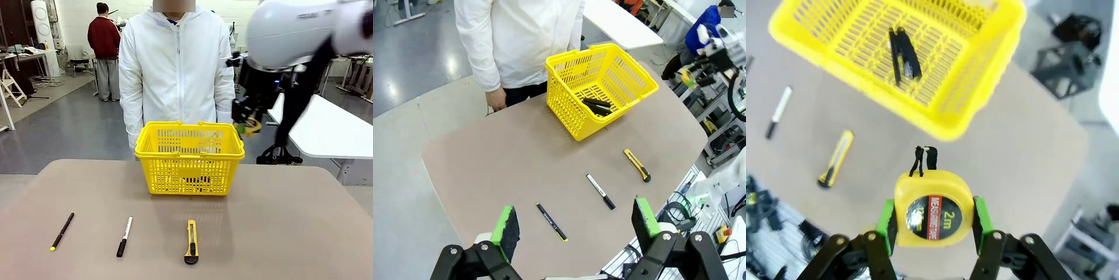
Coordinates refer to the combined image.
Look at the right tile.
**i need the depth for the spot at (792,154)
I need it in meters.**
About 0.42 meters

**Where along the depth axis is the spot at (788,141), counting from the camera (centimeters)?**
About 42 centimeters

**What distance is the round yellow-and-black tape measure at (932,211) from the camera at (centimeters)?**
About 13 centimeters

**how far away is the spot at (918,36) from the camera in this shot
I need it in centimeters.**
About 43 centimeters

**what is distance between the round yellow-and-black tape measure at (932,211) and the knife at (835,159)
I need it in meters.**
About 0.37 meters

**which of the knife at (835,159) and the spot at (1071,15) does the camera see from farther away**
The spot at (1071,15)

